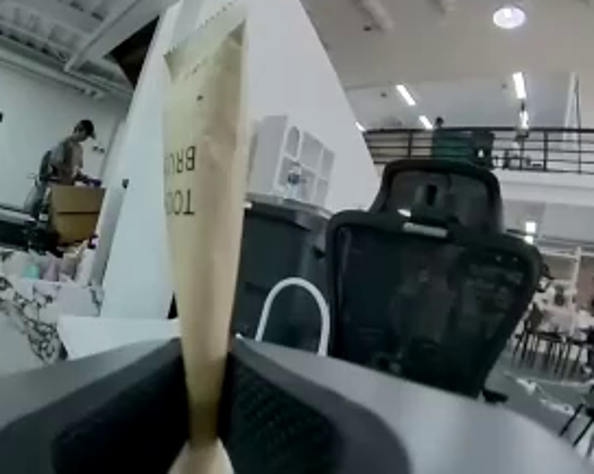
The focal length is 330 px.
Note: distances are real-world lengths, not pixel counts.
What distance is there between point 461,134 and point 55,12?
20.632 ft

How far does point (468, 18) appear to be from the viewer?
4.95 meters

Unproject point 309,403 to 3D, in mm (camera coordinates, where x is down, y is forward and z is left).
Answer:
(40, 79, -4)

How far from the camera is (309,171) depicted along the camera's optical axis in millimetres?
3067

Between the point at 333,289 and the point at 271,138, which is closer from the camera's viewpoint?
the point at 333,289

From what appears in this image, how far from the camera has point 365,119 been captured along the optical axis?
257.75 inches

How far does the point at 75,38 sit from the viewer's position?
2.77 m

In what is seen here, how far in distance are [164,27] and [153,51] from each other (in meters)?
0.21

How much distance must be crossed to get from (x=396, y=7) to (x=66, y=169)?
629.0cm

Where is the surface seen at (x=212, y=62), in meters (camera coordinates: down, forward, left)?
(-0.056, 0.094, 0.025)

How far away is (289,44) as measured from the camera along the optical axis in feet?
9.35

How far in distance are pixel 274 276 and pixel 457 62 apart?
5.85 metres

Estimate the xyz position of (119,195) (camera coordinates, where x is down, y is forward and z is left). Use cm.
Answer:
(-22.9, 177.7, 106.1)

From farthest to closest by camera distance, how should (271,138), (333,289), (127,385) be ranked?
(271,138) → (333,289) → (127,385)

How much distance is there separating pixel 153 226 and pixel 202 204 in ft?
4.25

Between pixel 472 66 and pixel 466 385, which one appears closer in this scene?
pixel 466 385

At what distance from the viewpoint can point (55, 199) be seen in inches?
80.23

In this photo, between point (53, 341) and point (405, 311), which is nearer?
point (405, 311)

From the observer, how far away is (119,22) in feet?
7.02

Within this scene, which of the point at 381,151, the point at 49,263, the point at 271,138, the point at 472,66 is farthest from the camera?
the point at 381,151

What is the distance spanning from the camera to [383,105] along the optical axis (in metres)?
6.33

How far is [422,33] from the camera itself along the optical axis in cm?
546.9

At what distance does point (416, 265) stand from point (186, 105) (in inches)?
30.73
